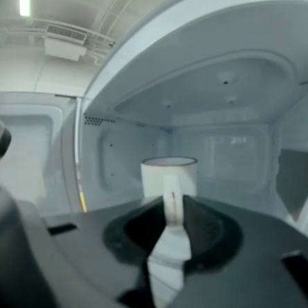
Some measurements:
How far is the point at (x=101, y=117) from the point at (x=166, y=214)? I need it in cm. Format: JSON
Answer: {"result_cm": 18.7}
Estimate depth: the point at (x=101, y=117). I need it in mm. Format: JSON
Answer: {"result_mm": 182}
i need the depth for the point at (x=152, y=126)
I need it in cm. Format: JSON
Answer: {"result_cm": 29.0}
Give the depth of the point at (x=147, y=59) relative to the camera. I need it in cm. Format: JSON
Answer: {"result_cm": 4.8}
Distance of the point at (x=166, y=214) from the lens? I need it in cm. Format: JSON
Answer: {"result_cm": 10.4}
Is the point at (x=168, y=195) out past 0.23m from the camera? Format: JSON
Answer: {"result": false}
